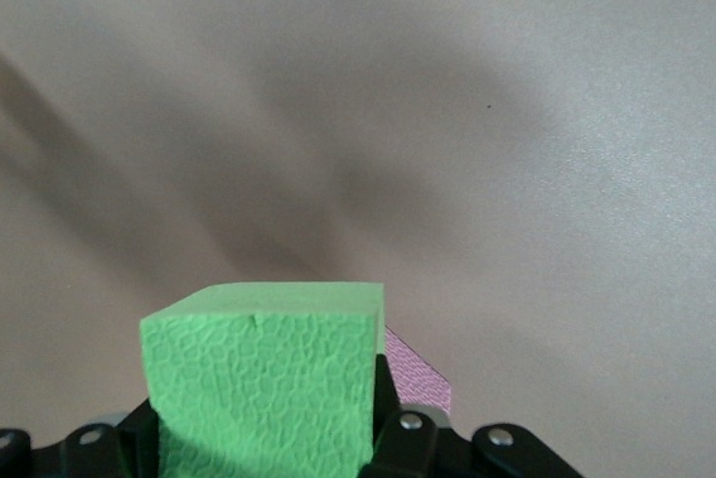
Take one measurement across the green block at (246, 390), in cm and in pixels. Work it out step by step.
Real size ≈ 5.5 cm
Endpoints: (149, 390), (372, 390)
Size in pixels = 372 - 149 = 223 px
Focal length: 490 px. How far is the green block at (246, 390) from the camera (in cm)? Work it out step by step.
Depth = focal length * real size / size in pixels = 490 * 5.5 / 223 = 12.1 cm
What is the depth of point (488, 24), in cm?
22.3
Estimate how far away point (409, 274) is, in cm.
25.9
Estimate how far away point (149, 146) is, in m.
0.30
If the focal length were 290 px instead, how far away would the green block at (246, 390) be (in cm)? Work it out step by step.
Depth = focal length * real size / size in pixels = 290 * 5.5 / 223 = 7.2 cm
